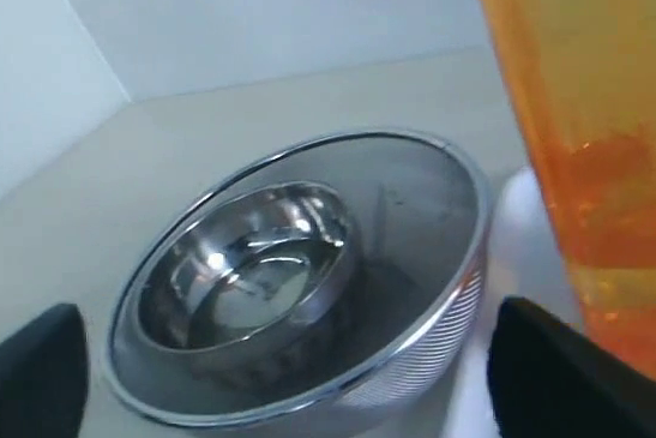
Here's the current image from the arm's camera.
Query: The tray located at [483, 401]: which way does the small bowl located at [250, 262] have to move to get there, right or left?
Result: right
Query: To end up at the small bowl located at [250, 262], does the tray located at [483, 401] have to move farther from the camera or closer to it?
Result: farther
